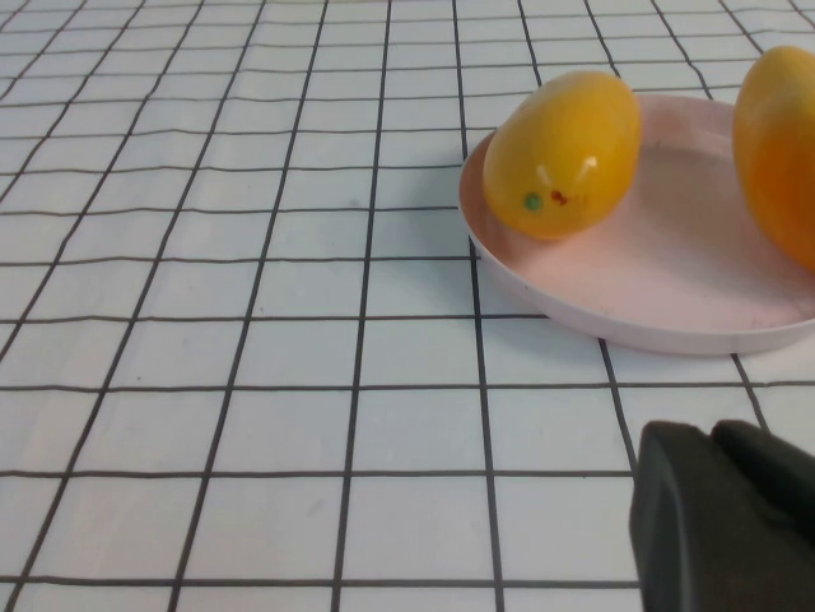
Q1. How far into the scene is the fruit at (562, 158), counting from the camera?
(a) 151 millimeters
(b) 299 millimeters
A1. (b)

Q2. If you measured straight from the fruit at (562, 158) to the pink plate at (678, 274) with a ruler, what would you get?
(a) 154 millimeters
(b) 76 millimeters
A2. (b)

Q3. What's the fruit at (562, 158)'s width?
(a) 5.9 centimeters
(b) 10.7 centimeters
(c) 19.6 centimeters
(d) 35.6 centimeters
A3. (a)

